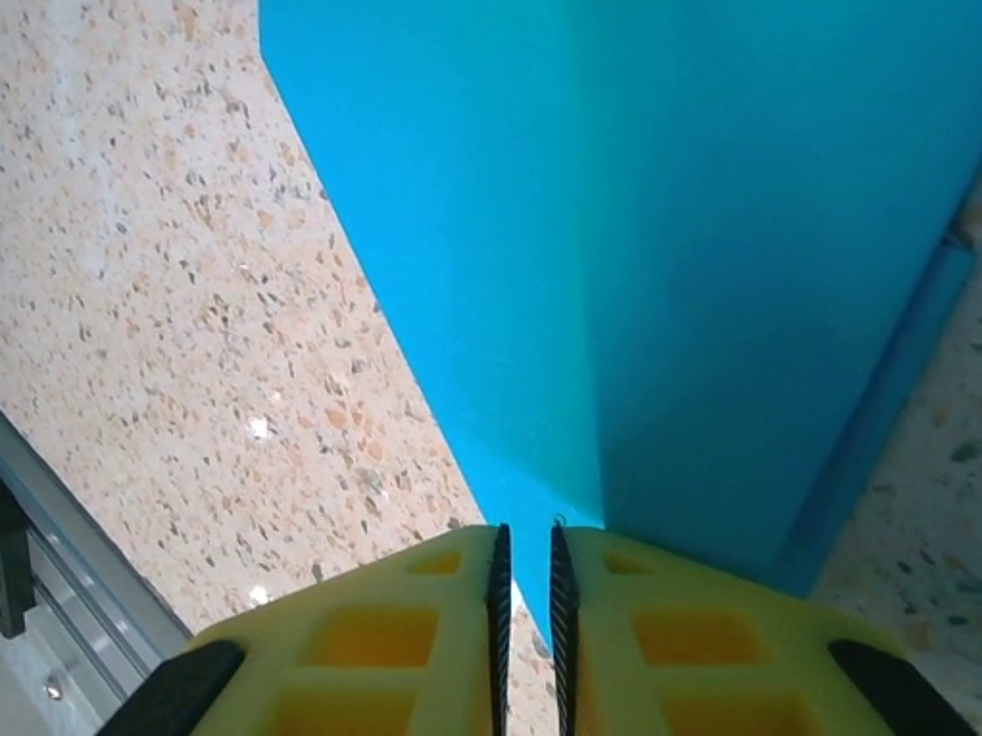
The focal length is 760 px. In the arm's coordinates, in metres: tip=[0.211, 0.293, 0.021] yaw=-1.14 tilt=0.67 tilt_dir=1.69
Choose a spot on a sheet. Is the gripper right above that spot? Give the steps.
Sheet: at (708, 198)
Going straight down, the gripper lands at: (576, 524)
Error right in the image: about 0.017 m
Error up in the image: about 0.046 m
Image right, in the arm's axes = (cos(yaw), sin(yaw)) = (cos(-1.14), sin(-1.14)) = (0.418, -0.909)
Image up, in the arm's axes = (-sin(yaw), cos(yaw)) = (0.909, 0.418)
Move = error right * image right + error up * image up = 0.017 * (0.418, -0.909) + 0.046 * (0.909, 0.418) = (0.049, 0.004) m
Goal = tip + move = (0.211, 0.293) + (0.049, 0.004) = (0.260, 0.297) m
Length of the move = sqrt(0.049^2 + 0.004^2) = 0.049 m
Lined up (within 0.02 m)? 0.049 >= 0.02, so no
